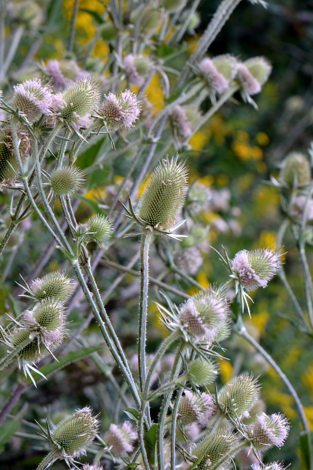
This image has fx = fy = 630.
How far off is the green stem at <144, 306> from whoever took this picture?
[1] 27.9 cm [2] 46.3 cm
Answer: 2
How far off is the oval flower head at <162, 195> from whoever took this picture?
[1] 23.3 cm [2] 33.3 cm [3] 16.3 cm [4] 47.5 cm
Answer: 4
How far off is the pink flower bloom at <213, 76> from whoever took this picture?
[1] 70.7 cm [2] 121.3 cm [3] 357.1 cm [4] 208.1 cm
Answer: 1
How far off is the green leaf at <66, 361> from whoever took this picture?
[1] 54.4 cm [2] 102.0 cm
Answer: 1
